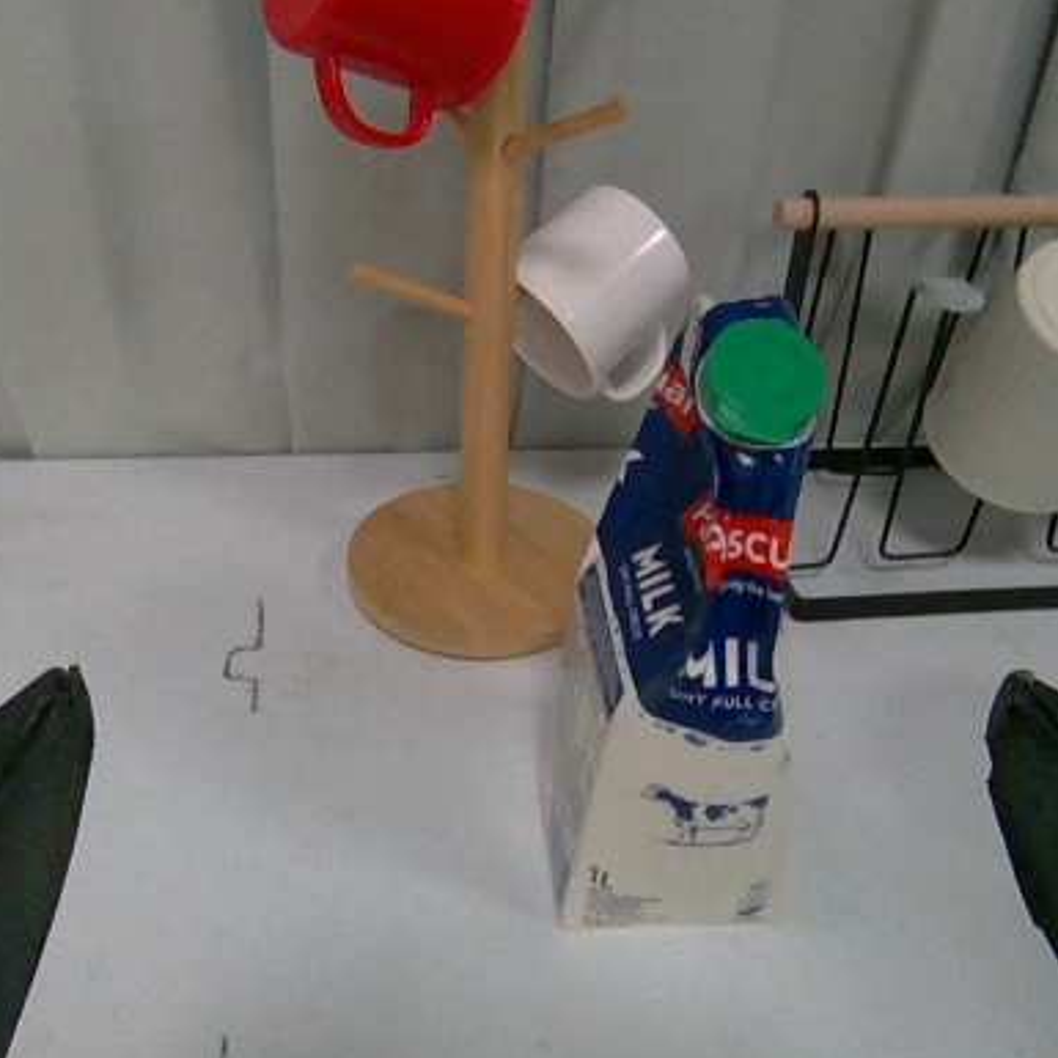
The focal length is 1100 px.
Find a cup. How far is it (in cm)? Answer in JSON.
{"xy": [600, 273], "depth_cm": 44.9}
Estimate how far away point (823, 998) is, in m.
0.34
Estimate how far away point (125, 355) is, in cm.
56.1
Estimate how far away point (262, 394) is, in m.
0.58
